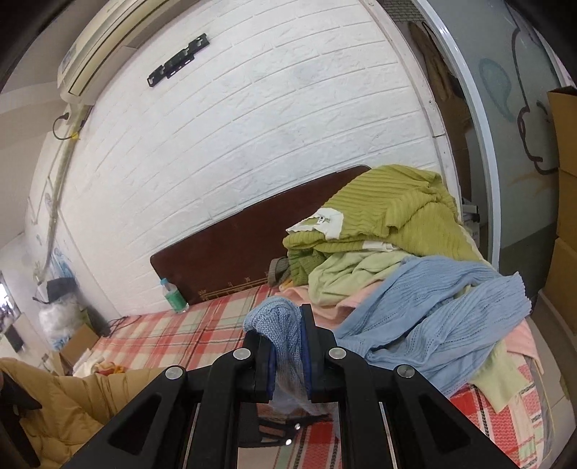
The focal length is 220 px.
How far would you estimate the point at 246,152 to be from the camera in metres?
0.539

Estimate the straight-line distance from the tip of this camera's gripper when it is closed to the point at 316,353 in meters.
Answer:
0.052

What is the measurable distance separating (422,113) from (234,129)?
0.490m

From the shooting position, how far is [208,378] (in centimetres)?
6.1

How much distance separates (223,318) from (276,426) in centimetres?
40.8

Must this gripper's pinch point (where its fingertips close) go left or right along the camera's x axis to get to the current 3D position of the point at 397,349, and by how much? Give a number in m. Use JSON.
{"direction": "right", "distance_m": 0.142}

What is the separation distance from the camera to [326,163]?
524 mm

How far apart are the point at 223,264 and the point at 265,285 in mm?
159

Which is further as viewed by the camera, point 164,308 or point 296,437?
point 164,308

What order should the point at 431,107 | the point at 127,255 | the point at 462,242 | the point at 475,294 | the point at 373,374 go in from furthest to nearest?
1. the point at 127,255
2. the point at 431,107
3. the point at 462,242
4. the point at 475,294
5. the point at 373,374

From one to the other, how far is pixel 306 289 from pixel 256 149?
14.66 inches

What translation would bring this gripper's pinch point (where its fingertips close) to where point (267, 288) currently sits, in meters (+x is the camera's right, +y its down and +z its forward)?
(-0.065, 0.069, 0.520)

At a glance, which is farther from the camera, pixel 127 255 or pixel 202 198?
pixel 127 255

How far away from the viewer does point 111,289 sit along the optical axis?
937 millimetres

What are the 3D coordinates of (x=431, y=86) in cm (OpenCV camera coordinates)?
(35.9, -41.7, 35.9)

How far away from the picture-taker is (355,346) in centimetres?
27.3

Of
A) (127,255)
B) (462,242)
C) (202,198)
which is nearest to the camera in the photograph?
(462,242)

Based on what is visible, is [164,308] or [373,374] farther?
[164,308]

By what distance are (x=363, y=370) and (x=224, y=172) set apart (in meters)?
0.607

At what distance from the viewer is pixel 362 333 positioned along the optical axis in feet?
0.962

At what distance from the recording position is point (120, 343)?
30.06 inches

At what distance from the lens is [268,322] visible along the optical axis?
0.095 metres

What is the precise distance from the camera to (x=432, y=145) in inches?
17.41

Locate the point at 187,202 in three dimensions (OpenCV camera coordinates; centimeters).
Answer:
(-31.6, -15.5, 63.2)

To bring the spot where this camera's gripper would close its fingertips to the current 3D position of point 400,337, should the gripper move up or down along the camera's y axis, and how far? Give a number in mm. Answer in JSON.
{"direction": "down", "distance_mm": 80}

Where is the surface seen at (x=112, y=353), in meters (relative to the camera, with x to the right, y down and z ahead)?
(-0.820, 0.469, 0.712)

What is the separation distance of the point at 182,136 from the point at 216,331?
22.47 inches
